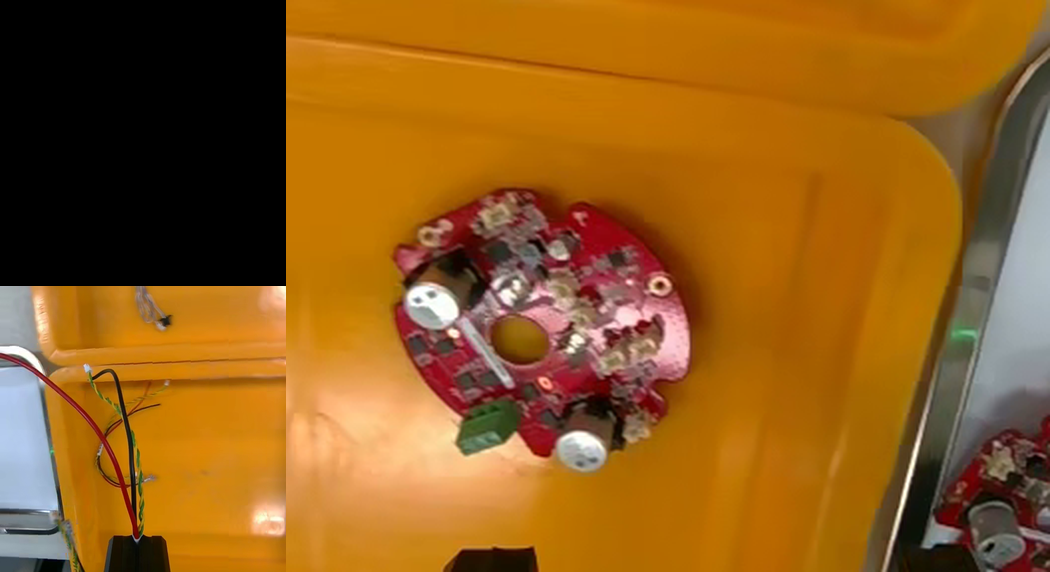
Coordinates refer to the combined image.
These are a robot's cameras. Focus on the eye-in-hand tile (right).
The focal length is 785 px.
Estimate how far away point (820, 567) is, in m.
0.206
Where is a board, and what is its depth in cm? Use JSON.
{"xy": [531, 326], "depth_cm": 24.3}
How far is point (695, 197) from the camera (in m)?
0.235
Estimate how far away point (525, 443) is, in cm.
26.4
